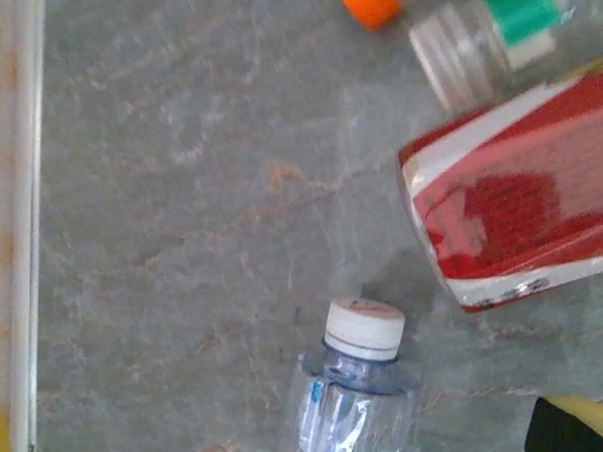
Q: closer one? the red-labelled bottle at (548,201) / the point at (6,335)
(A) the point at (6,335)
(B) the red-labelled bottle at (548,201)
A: B
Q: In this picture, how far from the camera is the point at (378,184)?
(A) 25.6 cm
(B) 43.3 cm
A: A
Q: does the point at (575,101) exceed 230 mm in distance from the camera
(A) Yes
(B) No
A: B
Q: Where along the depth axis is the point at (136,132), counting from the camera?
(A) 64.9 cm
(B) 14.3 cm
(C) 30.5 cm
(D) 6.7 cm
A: C
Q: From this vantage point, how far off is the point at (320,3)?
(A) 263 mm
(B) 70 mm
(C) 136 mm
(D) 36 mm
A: A
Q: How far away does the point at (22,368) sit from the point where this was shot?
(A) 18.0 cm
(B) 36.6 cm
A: B
